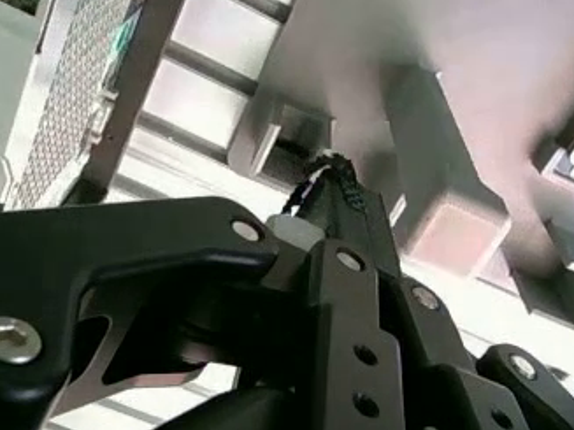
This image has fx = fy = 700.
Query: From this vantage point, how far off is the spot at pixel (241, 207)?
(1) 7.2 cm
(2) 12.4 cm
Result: 2
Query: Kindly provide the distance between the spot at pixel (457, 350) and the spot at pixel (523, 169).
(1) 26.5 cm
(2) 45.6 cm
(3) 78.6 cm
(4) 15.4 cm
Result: 1
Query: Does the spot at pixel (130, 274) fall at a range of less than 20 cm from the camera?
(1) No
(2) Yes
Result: 2
